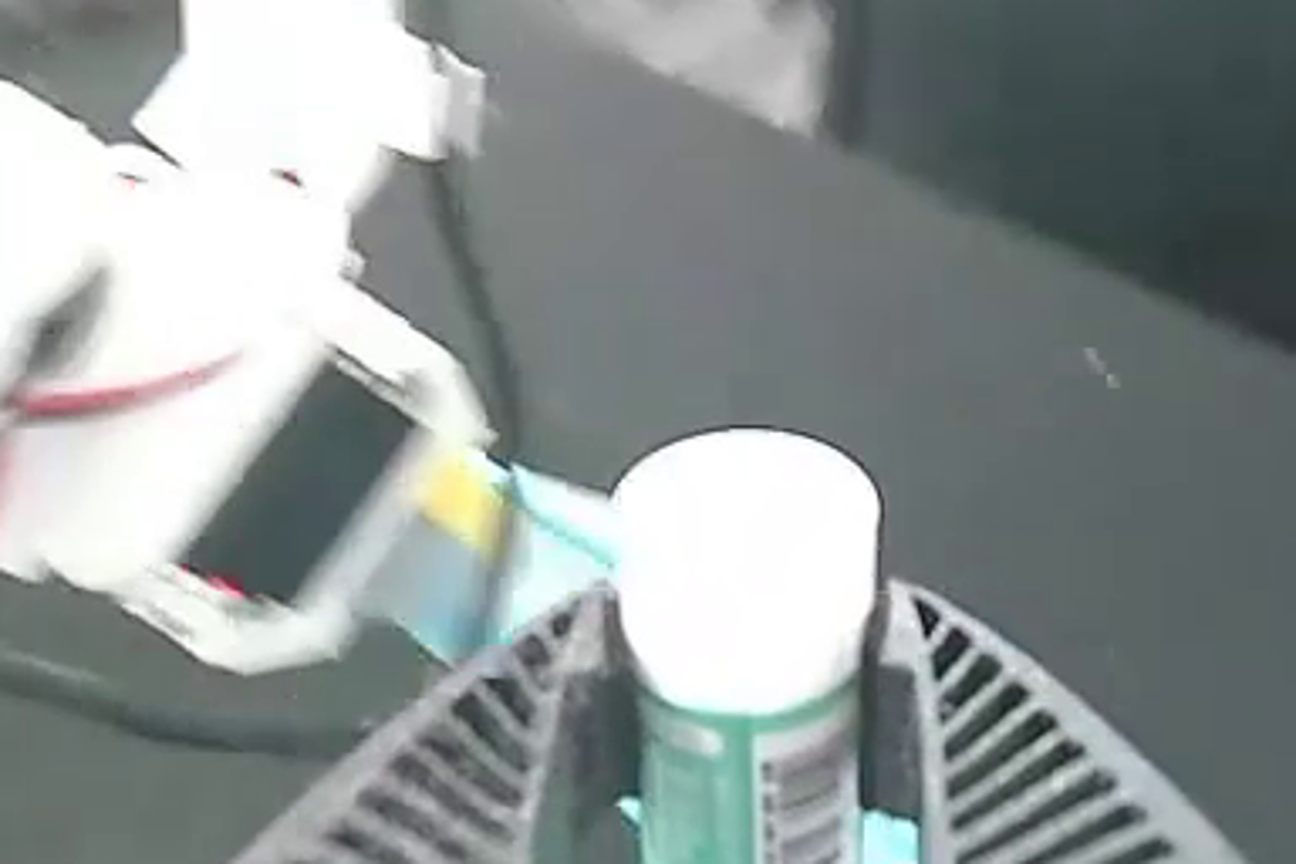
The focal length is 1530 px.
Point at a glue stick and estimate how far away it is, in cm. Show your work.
Pixel: (744, 747)
Edge pixels: (639, 806), (862, 806)
Size in the image = 862 - 639 = 223 px
Actual size: about 1.9 cm
Depth = focal length * actual size / size in the image = 1530 * 1.9 / 223 = 13.0 cm
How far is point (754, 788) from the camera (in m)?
0.124
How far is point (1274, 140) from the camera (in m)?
0.750
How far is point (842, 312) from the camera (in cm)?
53.9
